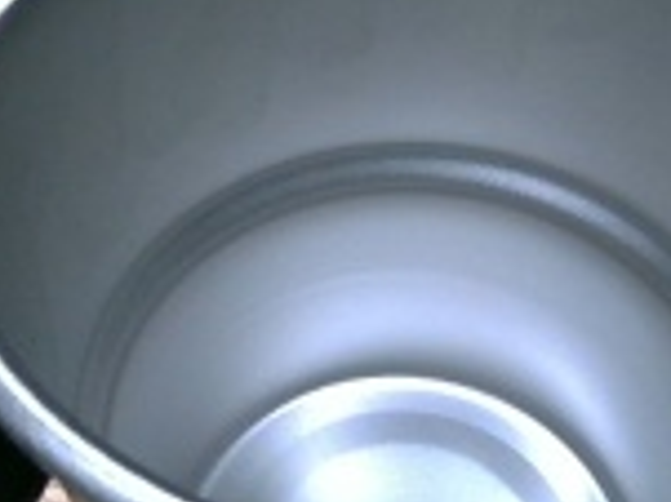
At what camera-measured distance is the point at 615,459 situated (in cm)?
11.3

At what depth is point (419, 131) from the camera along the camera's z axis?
10.9cm

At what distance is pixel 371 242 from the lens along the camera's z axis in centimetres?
11.6

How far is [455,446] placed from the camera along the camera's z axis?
0.399ft

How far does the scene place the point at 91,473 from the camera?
0.049m

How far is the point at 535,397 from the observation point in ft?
0.402

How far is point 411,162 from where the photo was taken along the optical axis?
11.1cm

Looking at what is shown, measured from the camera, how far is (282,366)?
0.393 feet

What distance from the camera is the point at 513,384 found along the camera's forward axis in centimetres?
12.4
